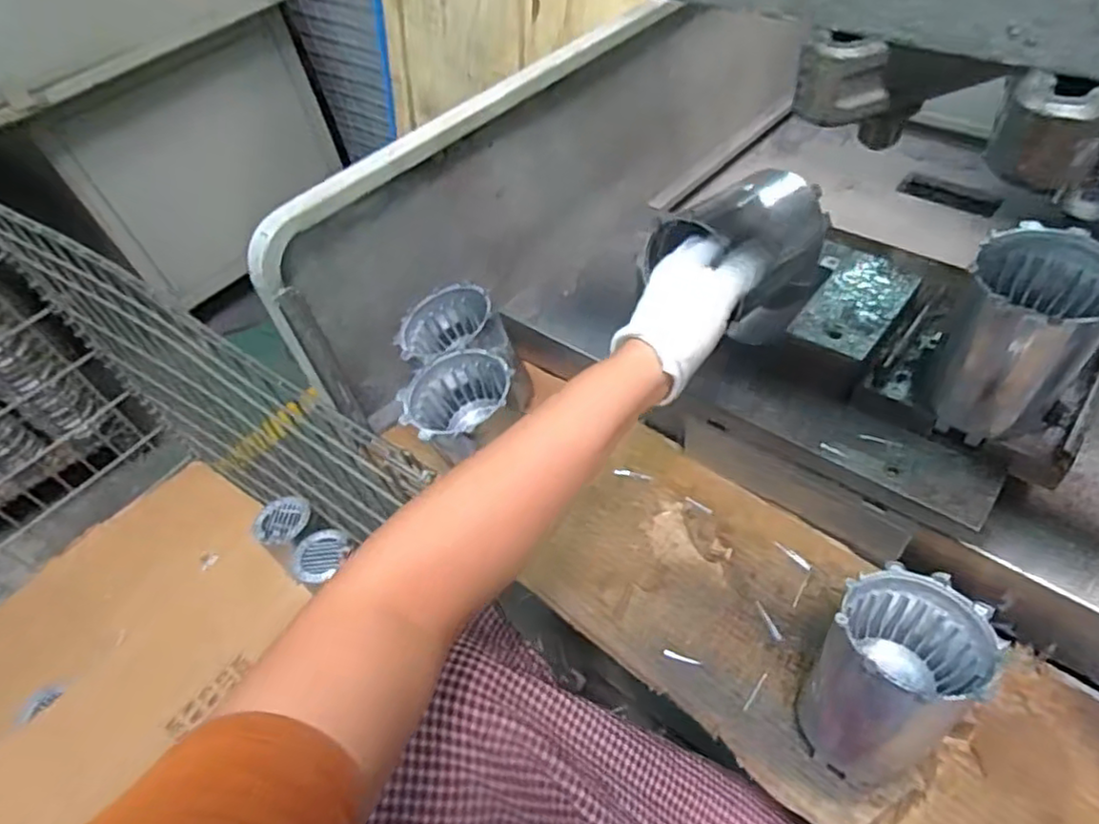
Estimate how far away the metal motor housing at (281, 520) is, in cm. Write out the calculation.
Edges: (253, 522), (310, 522)
Real size ~ 8.8 cm
Size in the image = 310 - 253 = 57 px
Focal length ~ 650 px
Depth = focal length * real size / size in the image = 650 * 8.8 / 57 = 100.4 cm
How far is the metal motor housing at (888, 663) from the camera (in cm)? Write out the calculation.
Edges: (948, 578), (814, 758)
Real size ~ 15.0 cm
Size in the image = sqrt((948 - 814)**2 + (758 - 578)**2) = 224 px
Depth = focal length * real size / size in the image = 650 * 15.0 / 224 = 43.5 cm
